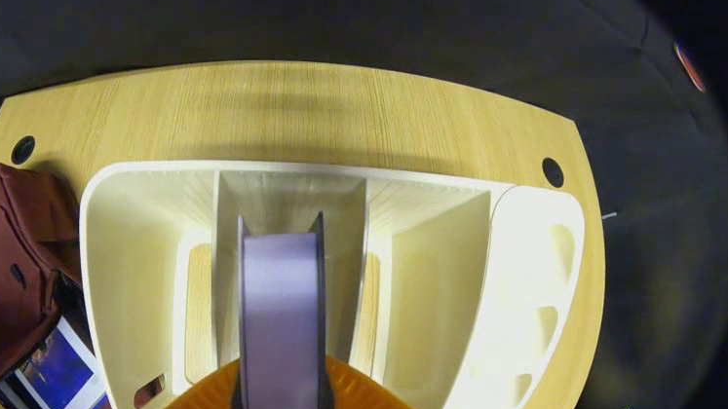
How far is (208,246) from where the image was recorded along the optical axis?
29.7cm

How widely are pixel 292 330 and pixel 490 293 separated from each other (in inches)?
5.62

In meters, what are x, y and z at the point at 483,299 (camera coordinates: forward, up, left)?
(0.190, -0.066, -0.084)

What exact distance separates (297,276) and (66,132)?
0.42 meters

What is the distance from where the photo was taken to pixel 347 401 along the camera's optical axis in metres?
0.10

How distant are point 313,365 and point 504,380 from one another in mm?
187

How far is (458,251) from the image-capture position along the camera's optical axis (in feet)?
0.73

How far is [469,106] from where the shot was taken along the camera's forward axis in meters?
0.44

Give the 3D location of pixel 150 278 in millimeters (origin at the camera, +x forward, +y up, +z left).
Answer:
(225, -75, 187)

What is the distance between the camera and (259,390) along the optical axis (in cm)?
10.4

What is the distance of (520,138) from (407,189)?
0.38m

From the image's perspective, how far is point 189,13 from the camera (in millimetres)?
211

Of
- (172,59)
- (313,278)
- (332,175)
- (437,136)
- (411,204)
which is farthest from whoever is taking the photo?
(437,136)

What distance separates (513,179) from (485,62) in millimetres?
189

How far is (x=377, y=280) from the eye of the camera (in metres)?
0.34

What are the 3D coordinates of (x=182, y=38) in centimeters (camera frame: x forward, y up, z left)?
(25.2, 21.2, 17.2)

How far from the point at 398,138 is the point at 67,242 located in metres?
0.41

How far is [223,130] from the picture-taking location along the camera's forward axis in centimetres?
33.3

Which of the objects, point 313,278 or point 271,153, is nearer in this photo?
point 313,278

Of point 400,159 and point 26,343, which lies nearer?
point 26,343

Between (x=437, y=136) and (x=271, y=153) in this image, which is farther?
(x=437, y=136)

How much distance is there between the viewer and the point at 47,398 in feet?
0.44

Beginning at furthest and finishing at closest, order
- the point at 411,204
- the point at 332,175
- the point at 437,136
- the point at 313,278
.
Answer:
the point at 437,136 > the point at 411,204 > the point at 332,175 > the point at 313,278
